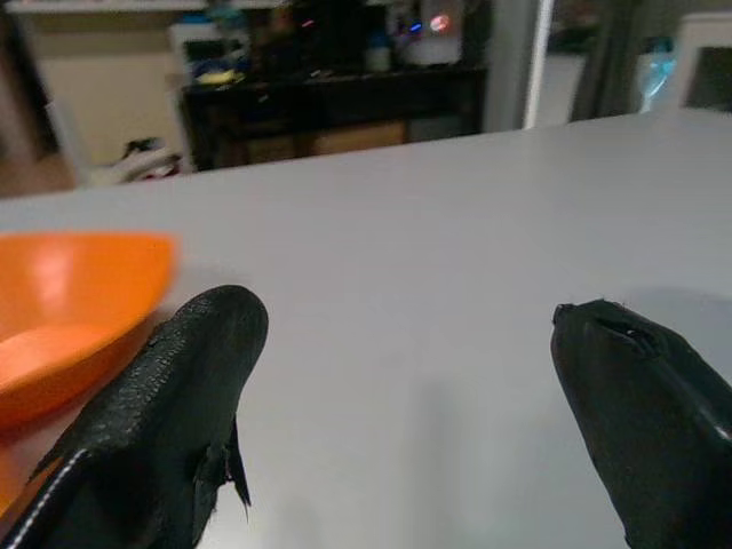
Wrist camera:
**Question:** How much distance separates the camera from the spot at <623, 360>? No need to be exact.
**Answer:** About 8 cm.

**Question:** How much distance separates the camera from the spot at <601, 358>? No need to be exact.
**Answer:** About 8 cm.

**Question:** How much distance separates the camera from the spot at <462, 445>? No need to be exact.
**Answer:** About 23 cm.

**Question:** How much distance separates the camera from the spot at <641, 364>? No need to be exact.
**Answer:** About 7 cm.

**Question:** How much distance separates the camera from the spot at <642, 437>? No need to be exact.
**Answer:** About 7 cm.

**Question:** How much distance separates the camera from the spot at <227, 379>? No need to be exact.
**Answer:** About 8 cm.

